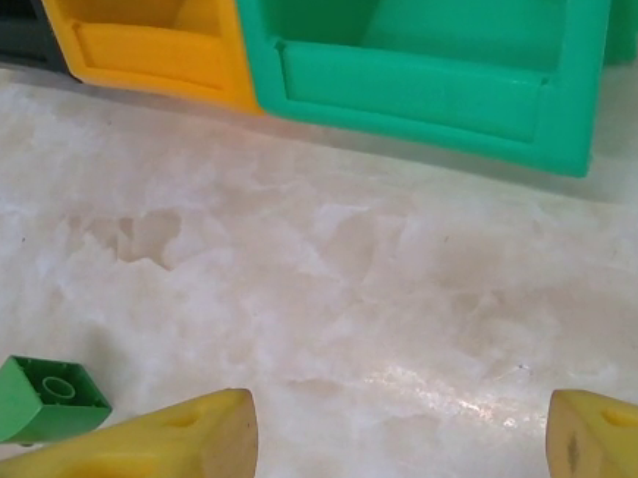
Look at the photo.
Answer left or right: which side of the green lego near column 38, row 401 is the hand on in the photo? right
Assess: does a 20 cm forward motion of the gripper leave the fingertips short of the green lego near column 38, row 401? nope
